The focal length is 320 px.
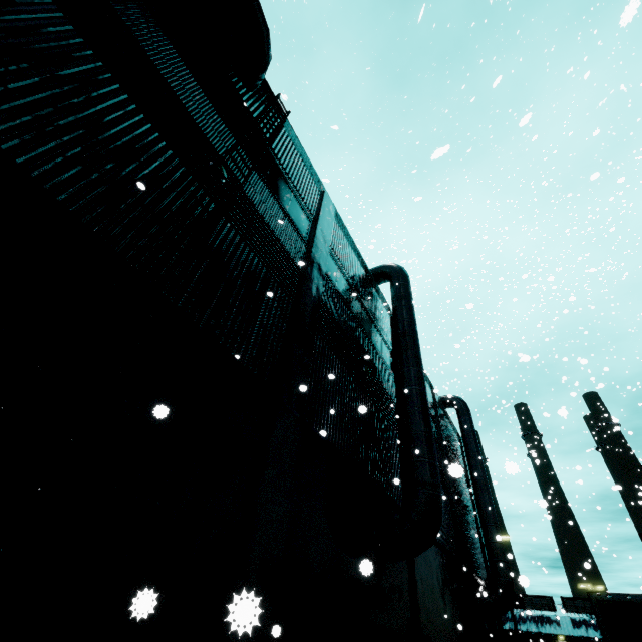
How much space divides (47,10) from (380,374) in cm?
1290

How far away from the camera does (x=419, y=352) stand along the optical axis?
12.4 m

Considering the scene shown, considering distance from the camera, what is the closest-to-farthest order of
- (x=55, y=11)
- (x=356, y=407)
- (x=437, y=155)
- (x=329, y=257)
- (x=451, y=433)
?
(x=437, y=155)
(x=55, y=11)
(x=356, y=407)
(x=329, y=257)
(x=451, y=433)

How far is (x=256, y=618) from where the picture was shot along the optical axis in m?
1.44

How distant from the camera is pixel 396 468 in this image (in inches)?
469

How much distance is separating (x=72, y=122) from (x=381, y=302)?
578 inches

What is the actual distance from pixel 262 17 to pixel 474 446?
957 inches

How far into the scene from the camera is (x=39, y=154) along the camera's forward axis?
156 inches

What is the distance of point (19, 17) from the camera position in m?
4.25

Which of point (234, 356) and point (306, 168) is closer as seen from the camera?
point (234, 356)

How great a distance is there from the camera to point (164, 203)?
5.55 m

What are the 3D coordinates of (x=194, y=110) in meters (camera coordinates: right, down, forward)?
(-2.83, -4.68, 7.15)

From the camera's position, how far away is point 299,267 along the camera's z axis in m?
9.59

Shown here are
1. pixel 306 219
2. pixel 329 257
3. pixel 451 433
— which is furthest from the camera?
pixel 451 433

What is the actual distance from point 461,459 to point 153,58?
96.3ft

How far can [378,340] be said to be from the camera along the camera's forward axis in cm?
1521

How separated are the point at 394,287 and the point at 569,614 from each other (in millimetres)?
69231

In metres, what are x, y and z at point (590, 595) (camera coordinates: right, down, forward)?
(9.66, 9.84, 11.52)

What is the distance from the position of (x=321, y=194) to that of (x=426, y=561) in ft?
48.2

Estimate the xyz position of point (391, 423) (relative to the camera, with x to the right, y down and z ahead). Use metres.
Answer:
(2.85, 4.14, 12.92)

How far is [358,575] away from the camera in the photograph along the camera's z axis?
7.55 metres

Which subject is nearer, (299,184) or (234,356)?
(234,356)

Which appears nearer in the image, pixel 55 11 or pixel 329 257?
pixel 55 11
